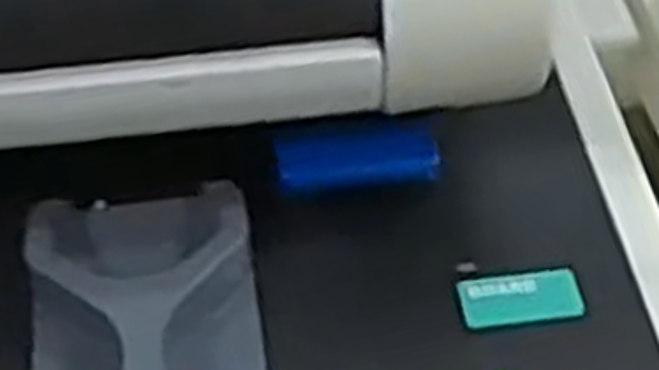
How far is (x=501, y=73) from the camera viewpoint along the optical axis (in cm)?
34.9

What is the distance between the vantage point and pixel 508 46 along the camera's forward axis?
346 mm

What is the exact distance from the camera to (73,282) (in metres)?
0.359

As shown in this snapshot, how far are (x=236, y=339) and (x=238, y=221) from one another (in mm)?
34

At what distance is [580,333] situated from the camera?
36.7 centimetres

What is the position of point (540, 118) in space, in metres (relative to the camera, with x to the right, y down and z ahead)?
(0.064, -0.020, 0.417)

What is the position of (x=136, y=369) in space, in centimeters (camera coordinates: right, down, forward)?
(-4.7, 4.5, 33.5)

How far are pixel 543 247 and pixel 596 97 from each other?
0.066m

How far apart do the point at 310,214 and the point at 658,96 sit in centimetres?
40.5

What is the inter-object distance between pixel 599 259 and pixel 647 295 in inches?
0.67

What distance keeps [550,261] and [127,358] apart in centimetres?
12.2

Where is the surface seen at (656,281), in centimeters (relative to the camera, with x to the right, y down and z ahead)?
(9.0, 2.7, 37.7)

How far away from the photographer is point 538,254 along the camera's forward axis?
0.385m

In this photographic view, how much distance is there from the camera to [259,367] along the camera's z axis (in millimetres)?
361

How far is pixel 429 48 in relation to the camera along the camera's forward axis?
0.341 m

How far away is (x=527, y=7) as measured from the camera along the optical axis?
0.344 m

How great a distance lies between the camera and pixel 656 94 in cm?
74.4
